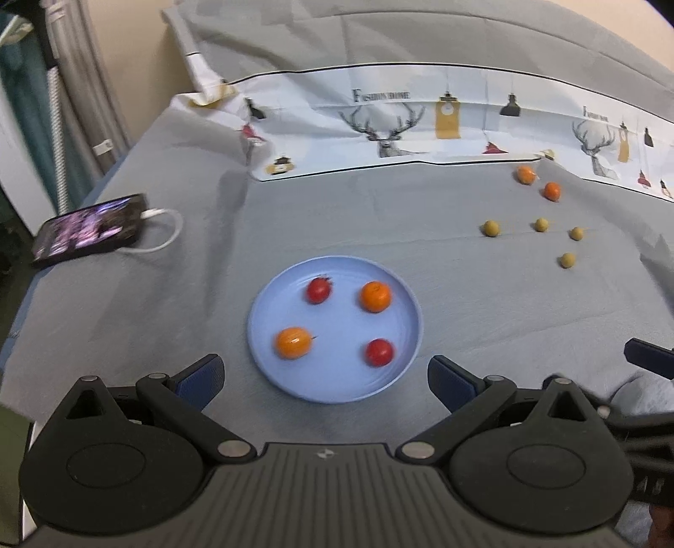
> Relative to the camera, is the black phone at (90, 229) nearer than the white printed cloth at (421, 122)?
Yes
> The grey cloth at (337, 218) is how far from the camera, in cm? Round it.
~51 cm
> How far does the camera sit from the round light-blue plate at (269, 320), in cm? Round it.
~38 cm
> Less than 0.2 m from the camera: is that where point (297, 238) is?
No
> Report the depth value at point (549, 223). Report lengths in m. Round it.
~0.48 m
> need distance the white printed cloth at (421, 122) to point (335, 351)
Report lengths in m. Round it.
~0.57 m
